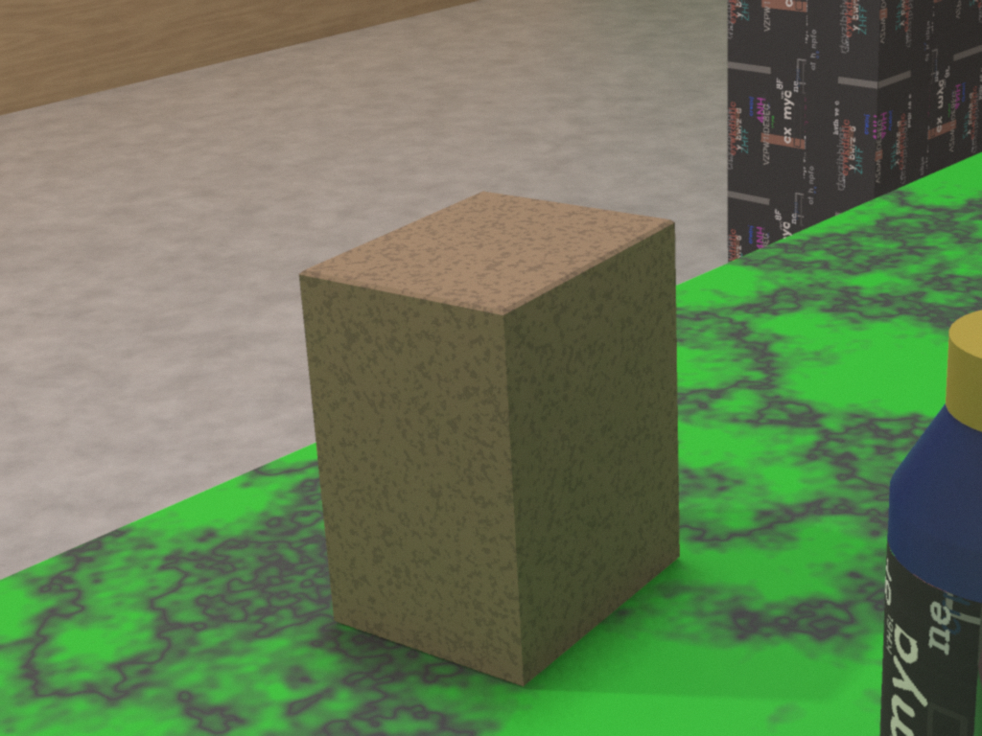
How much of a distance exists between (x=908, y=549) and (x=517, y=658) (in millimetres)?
106

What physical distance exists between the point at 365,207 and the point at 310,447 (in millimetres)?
2483

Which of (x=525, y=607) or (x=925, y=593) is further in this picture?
(x=525, y=607)

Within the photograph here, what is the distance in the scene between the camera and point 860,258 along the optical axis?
62.8 cm

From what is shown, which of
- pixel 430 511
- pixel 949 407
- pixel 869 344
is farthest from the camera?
pixel 869 344

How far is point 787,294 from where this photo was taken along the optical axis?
23.50 inches

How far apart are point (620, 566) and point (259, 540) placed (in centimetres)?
10.2

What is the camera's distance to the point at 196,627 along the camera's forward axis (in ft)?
1.338

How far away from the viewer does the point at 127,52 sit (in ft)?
12.994

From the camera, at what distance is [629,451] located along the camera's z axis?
0.395 meters

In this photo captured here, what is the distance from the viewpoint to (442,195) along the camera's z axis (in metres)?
3.004

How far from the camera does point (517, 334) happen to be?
348mm

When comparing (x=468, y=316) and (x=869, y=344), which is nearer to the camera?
(x=468, y=316)

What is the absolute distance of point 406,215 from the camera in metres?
2.904

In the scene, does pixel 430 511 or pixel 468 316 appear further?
pixel 430 511

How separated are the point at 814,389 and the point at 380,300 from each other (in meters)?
0.200

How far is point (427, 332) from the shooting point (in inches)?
14.02

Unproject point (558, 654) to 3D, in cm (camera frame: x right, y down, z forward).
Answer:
(1.5, 6.4, 38.5)

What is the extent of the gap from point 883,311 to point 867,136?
55.01 inches

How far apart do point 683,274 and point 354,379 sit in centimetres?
220.2

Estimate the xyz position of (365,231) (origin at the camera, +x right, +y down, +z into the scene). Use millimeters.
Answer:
(-207, -226, 2831)

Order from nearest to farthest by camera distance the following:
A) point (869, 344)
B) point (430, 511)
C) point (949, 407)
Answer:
1. point (949, 407)
2. point (430, 511)
3. point (869, 344)

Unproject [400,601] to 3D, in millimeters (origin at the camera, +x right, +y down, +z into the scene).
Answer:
(-21, 53, 389)
